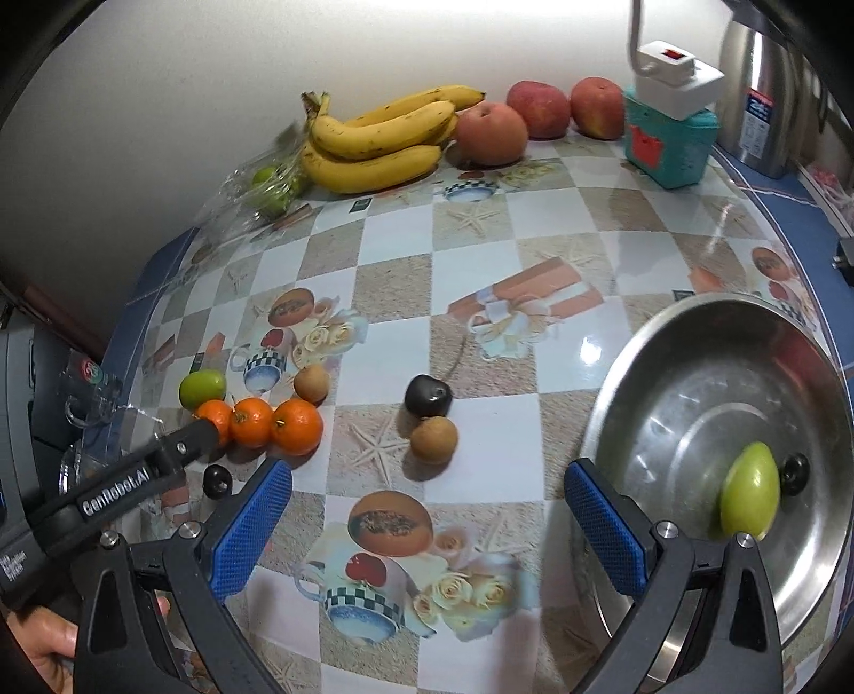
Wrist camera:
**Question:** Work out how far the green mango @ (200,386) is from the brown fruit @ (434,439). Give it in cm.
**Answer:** 21.0 cm

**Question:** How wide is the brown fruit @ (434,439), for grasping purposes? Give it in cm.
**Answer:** 2.4 cm

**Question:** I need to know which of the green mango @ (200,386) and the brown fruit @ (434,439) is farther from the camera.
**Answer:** the green mango

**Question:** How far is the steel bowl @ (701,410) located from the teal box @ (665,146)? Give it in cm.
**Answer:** 22.7 cm

